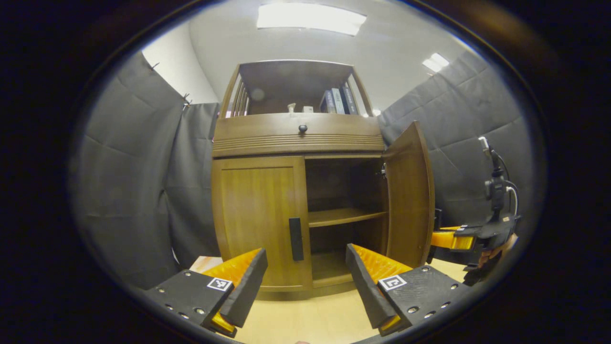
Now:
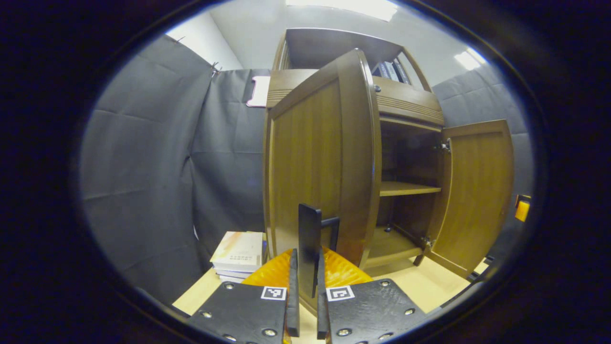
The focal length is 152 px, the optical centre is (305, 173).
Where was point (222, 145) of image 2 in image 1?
[192, 180]
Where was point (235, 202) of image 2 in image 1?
[206, 232]
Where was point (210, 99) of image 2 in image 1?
[181, 134]
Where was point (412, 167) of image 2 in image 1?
[361, 193]
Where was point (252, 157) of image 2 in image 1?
hidden
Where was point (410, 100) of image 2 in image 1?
[344, 131]
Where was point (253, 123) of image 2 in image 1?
hidden
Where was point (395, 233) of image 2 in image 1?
hidden
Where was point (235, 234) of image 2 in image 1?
[206, 258]
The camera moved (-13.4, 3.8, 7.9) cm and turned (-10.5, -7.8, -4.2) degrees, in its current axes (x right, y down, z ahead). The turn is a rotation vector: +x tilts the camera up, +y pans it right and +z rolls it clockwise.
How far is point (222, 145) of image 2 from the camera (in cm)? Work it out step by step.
In image 1: (192, 180)
Lens distortion: too large to triangulate
Estimated depth ≈ 88.7 cm
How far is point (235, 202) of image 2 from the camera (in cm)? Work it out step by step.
In image 1: (206, 232)
Lens distortion: too large to triangulate
Estimated depth ≈ 90.8 cm
